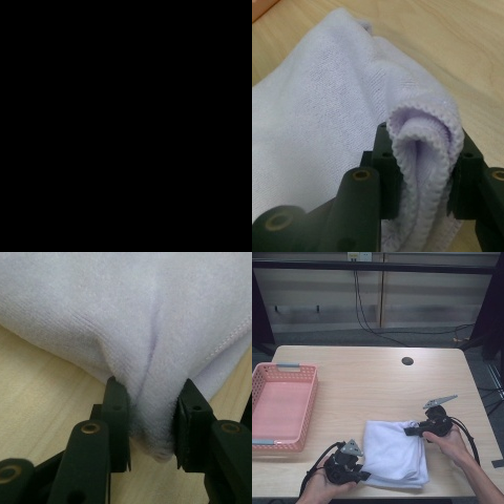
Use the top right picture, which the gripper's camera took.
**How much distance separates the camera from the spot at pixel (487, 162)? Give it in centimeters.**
About 12.2 centimeters.

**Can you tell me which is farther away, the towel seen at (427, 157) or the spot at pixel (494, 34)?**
The spot at pixel (494, 34).

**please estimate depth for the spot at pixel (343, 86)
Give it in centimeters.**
About 15.3 centimeters.

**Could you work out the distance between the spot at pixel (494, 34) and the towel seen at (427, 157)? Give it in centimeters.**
About 12.4 centimeters.

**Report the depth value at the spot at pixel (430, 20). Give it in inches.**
About 7.3 inches.

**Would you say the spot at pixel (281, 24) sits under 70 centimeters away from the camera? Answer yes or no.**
Yes.

